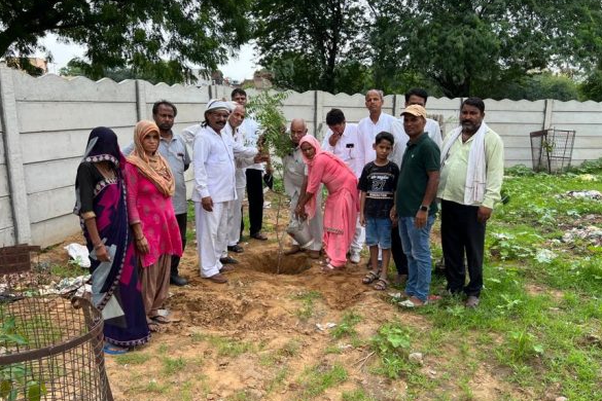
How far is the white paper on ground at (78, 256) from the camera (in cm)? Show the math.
Edge pixels: (66, 252), (89, 252)
True span: about 24.6 cm
Span in the image = 89 - 66 = 23 px
Focal length: about 510 px
Depth = focal length * true span / span in the image = 510 * 24.6 / 23 = 545.5 cm
